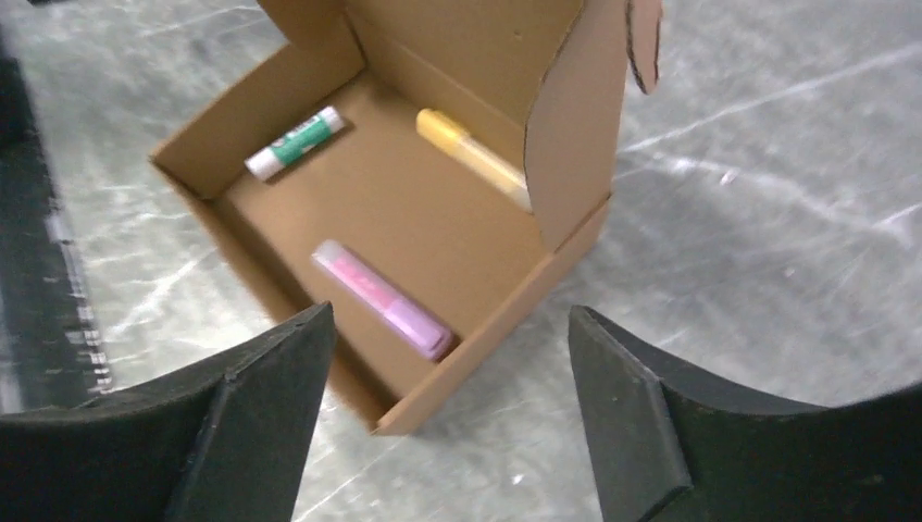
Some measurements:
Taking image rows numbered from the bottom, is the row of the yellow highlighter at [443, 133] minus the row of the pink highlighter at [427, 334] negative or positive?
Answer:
positive
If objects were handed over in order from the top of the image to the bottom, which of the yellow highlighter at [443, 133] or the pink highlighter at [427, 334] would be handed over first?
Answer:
the yellow highlighter
